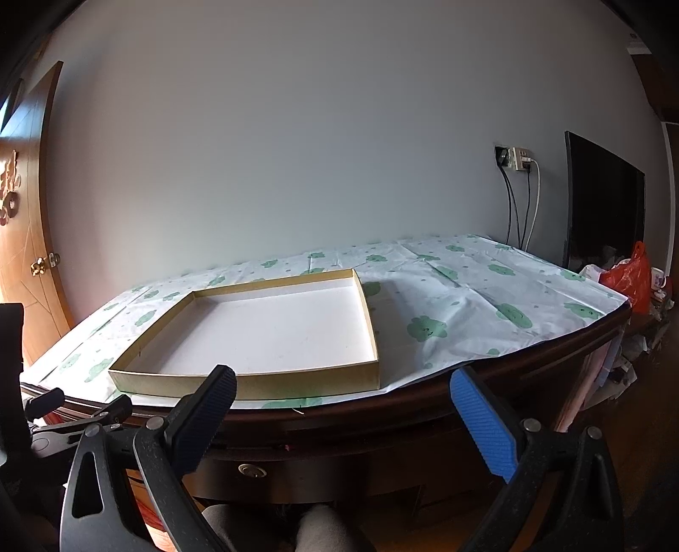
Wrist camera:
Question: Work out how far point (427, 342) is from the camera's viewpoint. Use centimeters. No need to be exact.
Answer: roughly 25 centimeters

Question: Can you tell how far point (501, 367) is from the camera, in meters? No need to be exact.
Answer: roughly 0.21 meters

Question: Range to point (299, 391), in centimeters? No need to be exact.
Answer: roughly 21 centimeters

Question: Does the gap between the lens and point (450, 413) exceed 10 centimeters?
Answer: yes

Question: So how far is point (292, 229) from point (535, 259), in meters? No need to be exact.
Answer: roughly 0.63 meters

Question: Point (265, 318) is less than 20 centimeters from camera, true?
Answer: no

